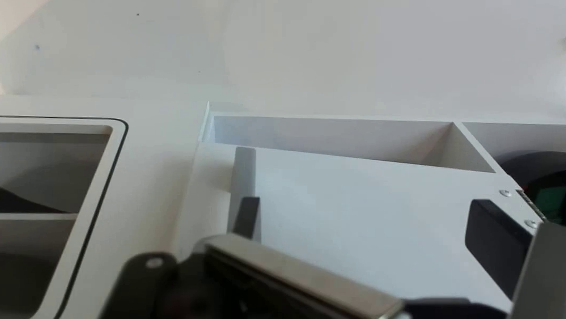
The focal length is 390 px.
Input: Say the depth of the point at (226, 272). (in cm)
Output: 10.4 cm
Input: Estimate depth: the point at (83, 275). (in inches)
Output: 7.9 in
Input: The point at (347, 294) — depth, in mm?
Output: 81 mm
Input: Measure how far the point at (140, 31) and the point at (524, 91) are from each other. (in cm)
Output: 43.2 cm
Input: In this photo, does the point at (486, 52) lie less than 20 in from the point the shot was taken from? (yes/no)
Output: yes
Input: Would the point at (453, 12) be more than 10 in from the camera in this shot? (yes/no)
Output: yes
